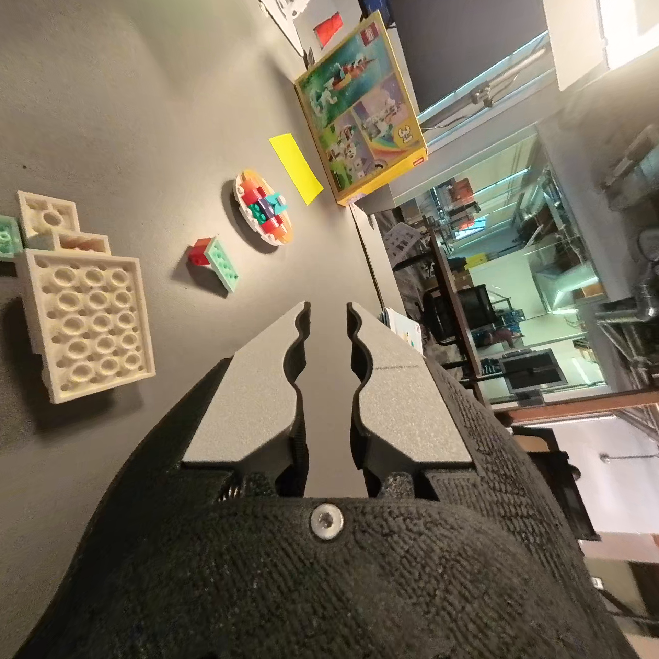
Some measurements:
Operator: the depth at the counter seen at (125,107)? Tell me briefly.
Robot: Looks like 157 mm.
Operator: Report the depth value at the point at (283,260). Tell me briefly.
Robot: Roughly 253 mm from the viewpoint.
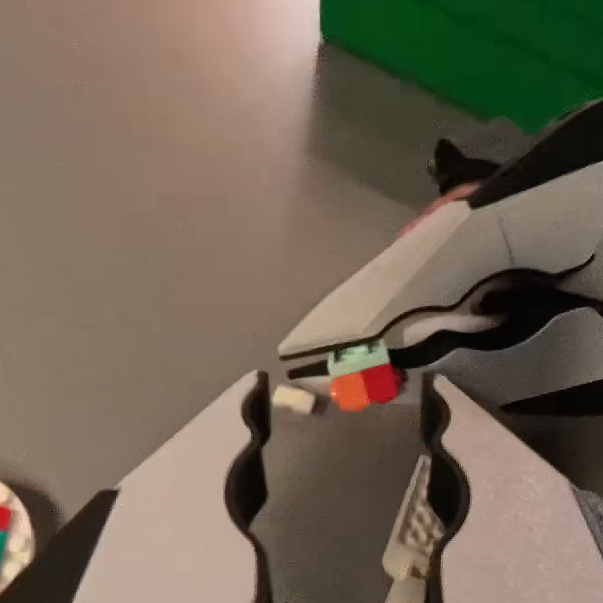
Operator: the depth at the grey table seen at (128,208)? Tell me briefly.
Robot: Looks like 303 mm.
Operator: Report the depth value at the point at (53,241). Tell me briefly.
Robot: Roughly 279 mm from the viewpoint.
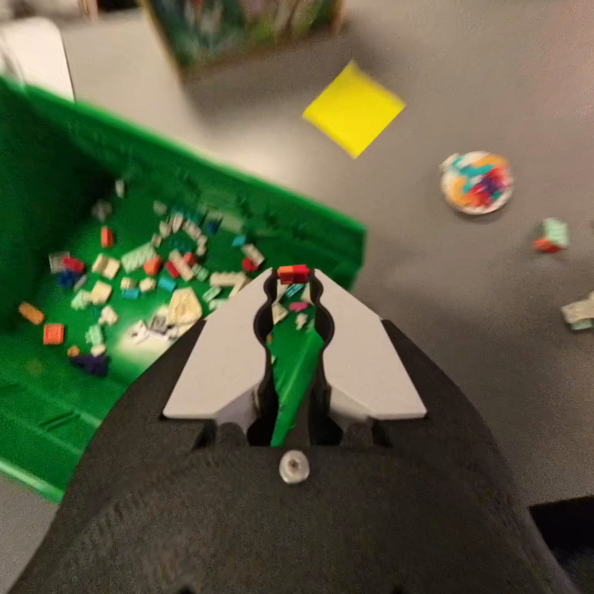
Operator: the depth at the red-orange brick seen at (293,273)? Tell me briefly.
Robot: Looks like 145 mm.
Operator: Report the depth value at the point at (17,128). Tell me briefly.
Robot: Roughly 194 mm from the viewpoint.
